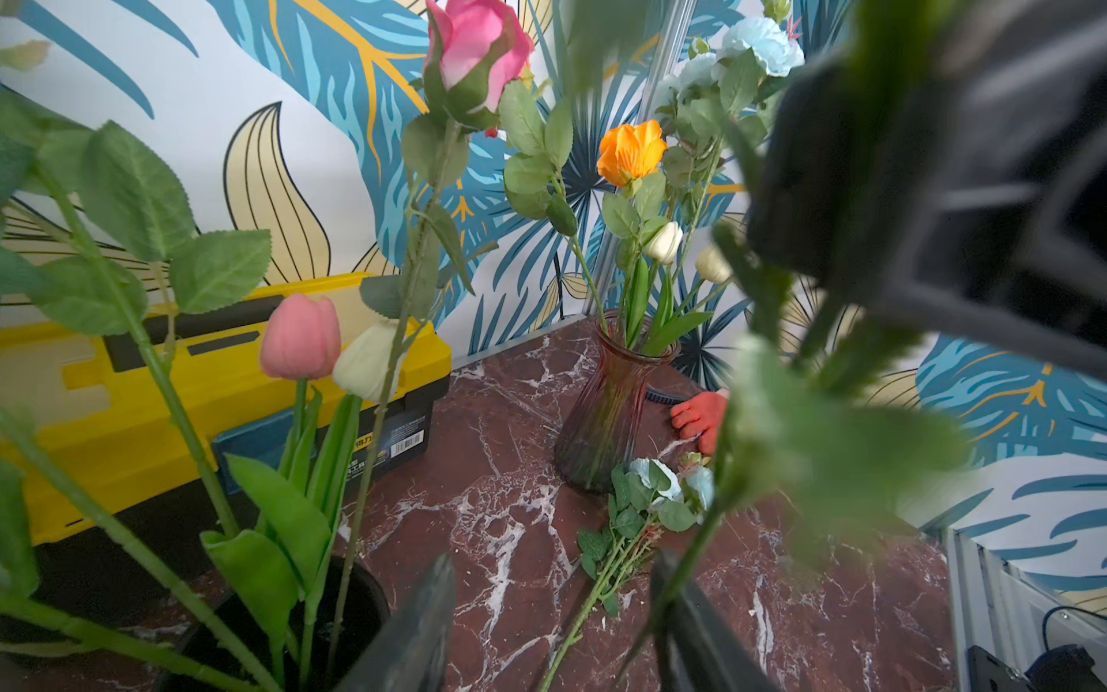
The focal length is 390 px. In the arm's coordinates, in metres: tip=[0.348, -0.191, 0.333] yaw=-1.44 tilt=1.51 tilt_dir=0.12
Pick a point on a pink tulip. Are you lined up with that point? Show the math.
Pink tulip: pixel (298, 334)
Spot straight below the gripper: below the picture
Gap right in the picture ≈ -0.130 m
Gap up in the picture ≈ 0.124 m
Picture right, in the arm's axes = (cos(yaw), sin(yaw)) = (cos(-1.44), sin(-1.44)) = (0.130, -0.991)
Picture up, in the arm's axes = (-sin(yaw), cos(yaw)) = (0.991, 0.130)
Move = gap right · picture right + gap up · picture up = -0.130 · (0.130, -0.991) + 0.124 · (0.991, 0.130) = (0.106, 0.145) m
New position = tip + move = (0.348, -0.191) + (0.106, 0.145) = (0.454, -0.046) m
Distance to move = √(0.106² + 0.145²) = 0.180 m
Lined up (within 0.02 m)? 0.180 ≥ 0.02, so no
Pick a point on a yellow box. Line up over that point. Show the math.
Yellow box: pixel (110, 429)
Spot straight below the gripper: below the picture
Gap right in the picture ≈ -0.256 m
Gap up in the picture ≈ 0.127 m
Picture right, in the arm's axes = (cos(yaw), sin(yaw)) = (cos(-1.44), sin(-1.44)) = (0.130, -0.991)
Picture up, in the arm's axes = (-sin(yaw), cos(yaw)) = (0.991, 0.130)
Move = gap right · picture right + gap up · picture up = -0.256 · (0.130, -0.991) + 0.127 · (0.991, 0.130) = (0.093, 0.270) m
New position = tip + move = (0.348, -0.191) + (0.093, 0.270) = (0.441, 0.079) m
Distance to move = √(0.093² + 0.270²) = 0.286 m
Lined up before moving (within 0.02 m)? 0.286 ≥ 0.02, so no
